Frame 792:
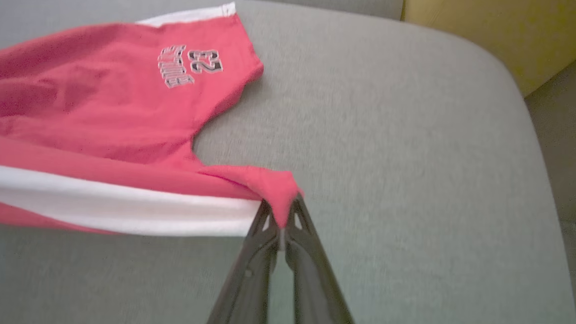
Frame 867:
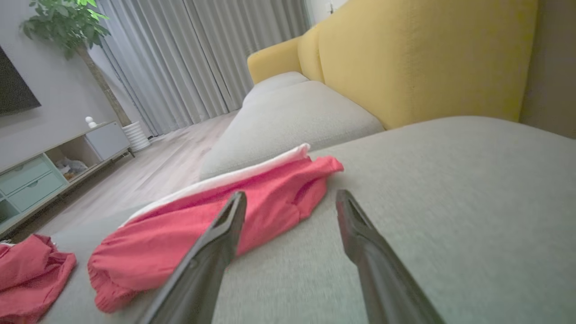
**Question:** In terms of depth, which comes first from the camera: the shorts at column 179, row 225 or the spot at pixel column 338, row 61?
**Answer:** shorts at column 179, row 225

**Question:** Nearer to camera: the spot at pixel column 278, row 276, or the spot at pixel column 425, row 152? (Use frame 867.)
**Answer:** spot at pixel column 278, row 276

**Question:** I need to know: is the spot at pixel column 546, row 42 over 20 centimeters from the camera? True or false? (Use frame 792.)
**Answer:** true

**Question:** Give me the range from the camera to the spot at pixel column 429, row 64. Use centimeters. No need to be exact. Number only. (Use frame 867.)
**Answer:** 47

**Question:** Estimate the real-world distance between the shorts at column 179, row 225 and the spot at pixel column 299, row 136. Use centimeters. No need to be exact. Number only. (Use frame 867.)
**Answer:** 43

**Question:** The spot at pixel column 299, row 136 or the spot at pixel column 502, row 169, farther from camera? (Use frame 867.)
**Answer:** spot at pixel column 299, row 136

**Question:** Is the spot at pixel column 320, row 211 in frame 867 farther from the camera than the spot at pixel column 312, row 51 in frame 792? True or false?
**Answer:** false

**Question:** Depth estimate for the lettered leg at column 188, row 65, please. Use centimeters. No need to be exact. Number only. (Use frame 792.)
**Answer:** 27

